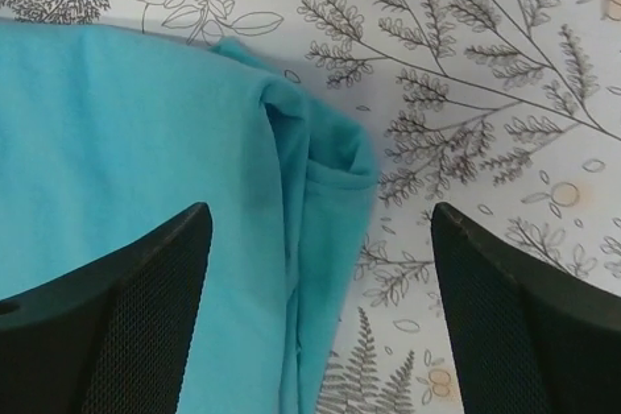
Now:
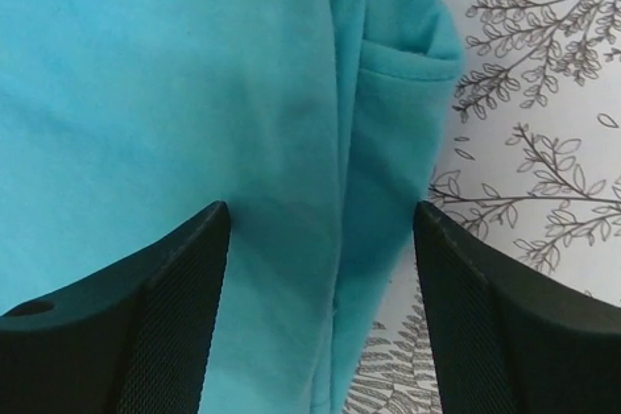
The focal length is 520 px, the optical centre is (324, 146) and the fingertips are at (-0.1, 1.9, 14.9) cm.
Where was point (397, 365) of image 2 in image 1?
[349, 385]
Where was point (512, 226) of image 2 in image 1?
[425, 282]
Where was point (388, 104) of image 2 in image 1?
[326, 203]
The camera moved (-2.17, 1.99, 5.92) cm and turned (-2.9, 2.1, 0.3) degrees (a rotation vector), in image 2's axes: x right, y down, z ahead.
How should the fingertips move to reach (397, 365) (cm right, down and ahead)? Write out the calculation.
Same point in image 1: (349, 385)
Lens distortion: small
With the camera's turn undone = (349, 385) rotated by (2.9, -2.1, -0.3) degrees = (331, 353)
Parallax in x = 331 - 397 = -66 px
Pixels from centre = 331 - 324 = 7 px
Depth = (focal length * move right - pixels from centre * move ahead) / parallax = (520 * (-2.17) - 7 * 5.92) / (-66) = (-1128.4 - 41.44) / (-66) = -1169.84 / (-66) = 17.7 cm
Right of the camera = (x - centre x) * depth / focal length = (397 - 324) * 17.7 / 520 = 2.5 cm
Down from the camera = (y - centre y) * depth / focal length = (365 - 146) * 17.7 / 520 = 7.5 cm
From the fingertips = (right, down, depth) - fingertips = (2.5, 7.5, 17.7) - (-0.1, 1.9, 14.9) = (2.6, 5.6, 2.8) cm
Between the fingers? no
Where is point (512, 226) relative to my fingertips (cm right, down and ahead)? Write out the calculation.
Same point in image 1: (425, 282)
Lens distortion: small
With the camera's turn undone = (425, 282) rotated by (2.9, -2.1, -0.3) degrees = (405, 253)
Parallax in x = 405 - 512 = -107 px
Pixels from centre = 405 - 324 = 81 px
Depth = (focal length * move right - pixels from centre * move ahead) / parallax = (520 * (-2.17) - 81 * 5.92) / (-107) = (-1128.4 - 479.52) / (-107) = -1607.92 / (-107) = 15.0 cm
Right of the camera = (x - centre x) * depth / focal length = (512 - 324) * 15.0 / 520 = 5.4 cm
Down from the camera = (y - centre y) * depth / focal length = (226 - 146) * 15.0 / 520 = 2.3 cm
From the fingertips = (right, down, depth) - fingertips = (5.4, 2.3, 15.0) - (-0.1, 1.9, 14.9) = (5.5, 0.4, 0.1) cm
Between the fingers? no
